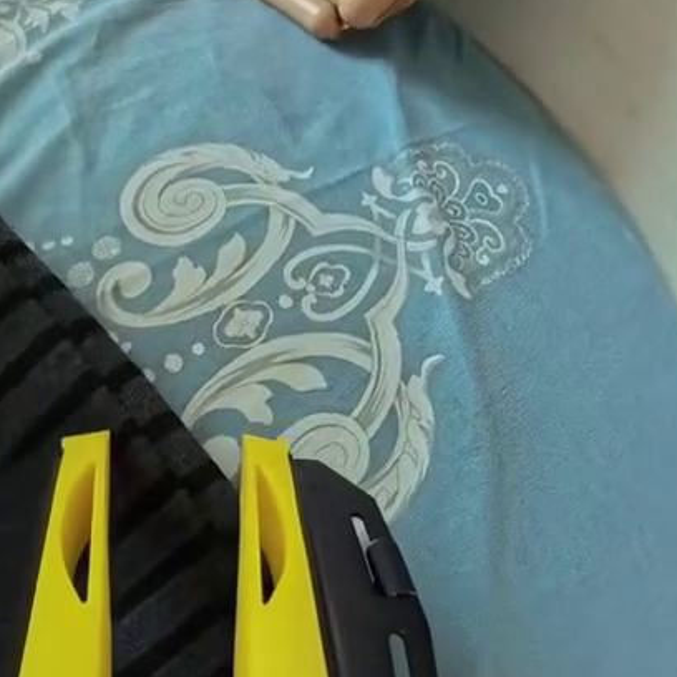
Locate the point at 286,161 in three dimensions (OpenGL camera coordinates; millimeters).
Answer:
(-25, 104, -275)

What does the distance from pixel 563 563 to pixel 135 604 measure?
0.731 ft

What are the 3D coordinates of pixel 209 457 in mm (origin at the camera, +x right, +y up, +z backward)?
(-49, -46, -173)

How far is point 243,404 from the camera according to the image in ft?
0.676

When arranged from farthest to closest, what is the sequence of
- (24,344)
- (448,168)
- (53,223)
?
(448,168) > (53,223) > (24,344)

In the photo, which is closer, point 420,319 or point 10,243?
point 10,243

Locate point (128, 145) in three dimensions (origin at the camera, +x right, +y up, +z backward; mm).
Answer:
(-112, 119, -250)

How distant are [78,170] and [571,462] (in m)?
0.319

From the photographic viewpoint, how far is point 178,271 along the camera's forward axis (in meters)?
0.224

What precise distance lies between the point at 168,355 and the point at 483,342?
16.8cm

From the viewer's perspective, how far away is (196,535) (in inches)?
6.36

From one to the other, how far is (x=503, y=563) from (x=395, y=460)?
0.259 ft

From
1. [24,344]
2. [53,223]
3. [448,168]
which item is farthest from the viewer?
[448,168]

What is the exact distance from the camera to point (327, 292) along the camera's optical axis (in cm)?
24.4

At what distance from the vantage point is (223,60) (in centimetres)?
30.3

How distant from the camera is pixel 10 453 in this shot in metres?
0.152

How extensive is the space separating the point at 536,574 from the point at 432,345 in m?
0.130

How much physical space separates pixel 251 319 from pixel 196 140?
12.2 centimetres

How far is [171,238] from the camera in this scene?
0.231 meters

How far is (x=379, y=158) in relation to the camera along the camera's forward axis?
0.297 meters

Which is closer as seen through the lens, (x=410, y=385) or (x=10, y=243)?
(x=10, y=243)

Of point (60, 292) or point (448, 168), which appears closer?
point (60, 292)

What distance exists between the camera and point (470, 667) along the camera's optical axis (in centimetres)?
19.4
